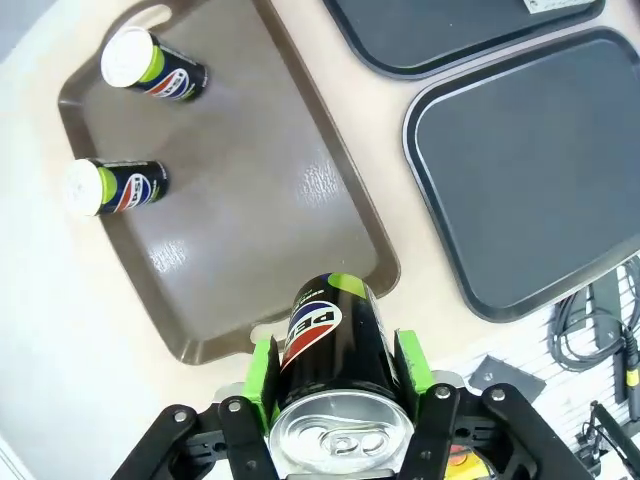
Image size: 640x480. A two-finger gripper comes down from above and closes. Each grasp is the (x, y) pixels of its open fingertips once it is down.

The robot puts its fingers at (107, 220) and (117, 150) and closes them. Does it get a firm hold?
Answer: Yes

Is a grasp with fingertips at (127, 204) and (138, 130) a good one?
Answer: No

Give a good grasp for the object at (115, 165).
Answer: [[98, 146], [108, 223]]

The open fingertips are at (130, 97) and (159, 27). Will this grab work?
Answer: Yes

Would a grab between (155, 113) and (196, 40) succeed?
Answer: No

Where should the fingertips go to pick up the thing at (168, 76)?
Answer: [[129, 101], [162, 24]]

